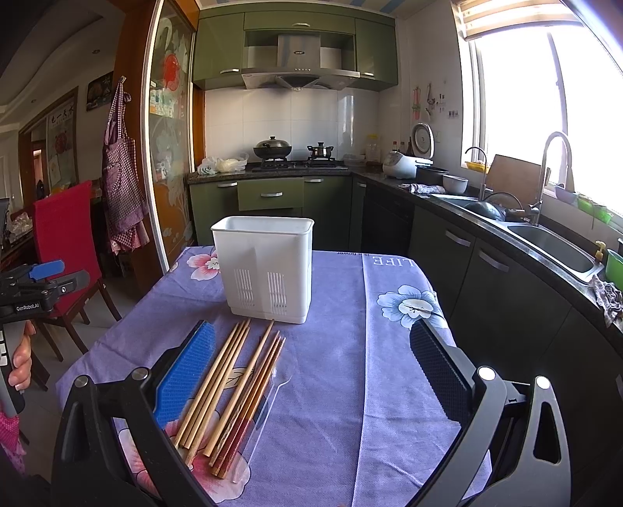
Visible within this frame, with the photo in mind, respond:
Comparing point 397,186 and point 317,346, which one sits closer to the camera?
point 317,346

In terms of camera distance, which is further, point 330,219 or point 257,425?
point 330,219

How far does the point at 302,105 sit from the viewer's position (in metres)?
1.93

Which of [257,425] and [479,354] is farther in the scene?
[479,354]

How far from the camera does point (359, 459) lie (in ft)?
0.57

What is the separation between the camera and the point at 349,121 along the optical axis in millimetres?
2067

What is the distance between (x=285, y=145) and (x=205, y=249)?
1.45 m

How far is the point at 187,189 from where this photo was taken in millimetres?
1643

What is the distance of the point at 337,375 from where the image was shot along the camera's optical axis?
28.1cm

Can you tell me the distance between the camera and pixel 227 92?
1.75m

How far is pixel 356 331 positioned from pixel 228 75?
198.4 centimetres

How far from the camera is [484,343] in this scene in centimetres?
57.8

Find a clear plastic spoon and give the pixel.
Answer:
[268,402]

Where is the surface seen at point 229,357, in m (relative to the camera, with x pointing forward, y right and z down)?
(0.301, -0.112, 0.138)

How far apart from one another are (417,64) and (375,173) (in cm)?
107.9

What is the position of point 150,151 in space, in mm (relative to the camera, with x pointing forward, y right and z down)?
(1016, -883, -588)

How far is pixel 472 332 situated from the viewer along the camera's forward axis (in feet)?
2.11

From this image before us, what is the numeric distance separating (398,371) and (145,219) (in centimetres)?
143.4
